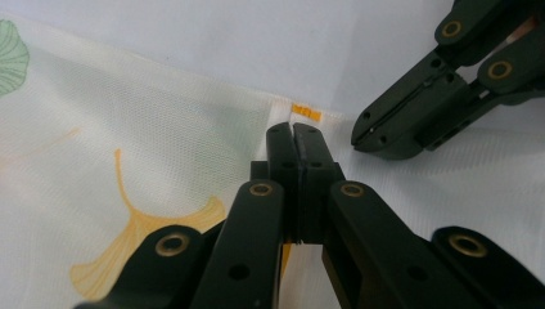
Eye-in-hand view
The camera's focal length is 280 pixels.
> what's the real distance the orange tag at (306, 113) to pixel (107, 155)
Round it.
9 cm.
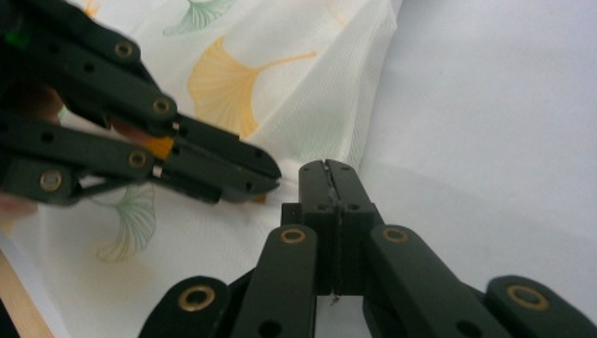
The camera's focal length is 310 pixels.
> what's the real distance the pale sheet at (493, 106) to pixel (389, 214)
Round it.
5 cm.
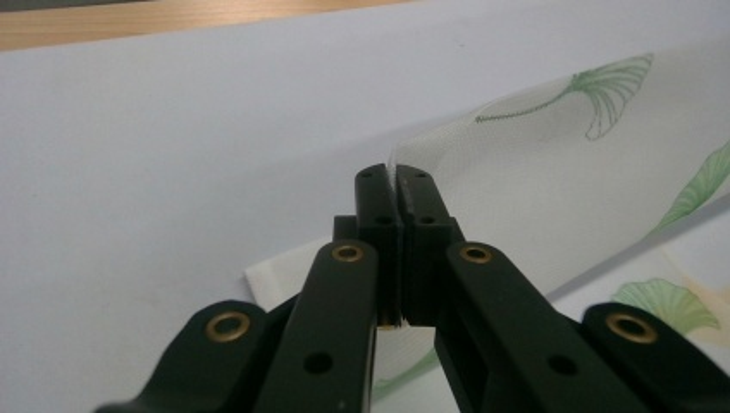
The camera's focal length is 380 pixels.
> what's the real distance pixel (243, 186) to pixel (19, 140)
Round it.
10 cm.
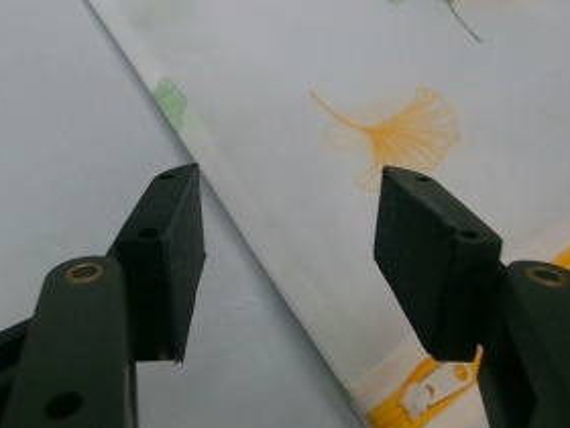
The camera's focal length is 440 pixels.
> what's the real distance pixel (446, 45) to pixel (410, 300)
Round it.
17 cm.
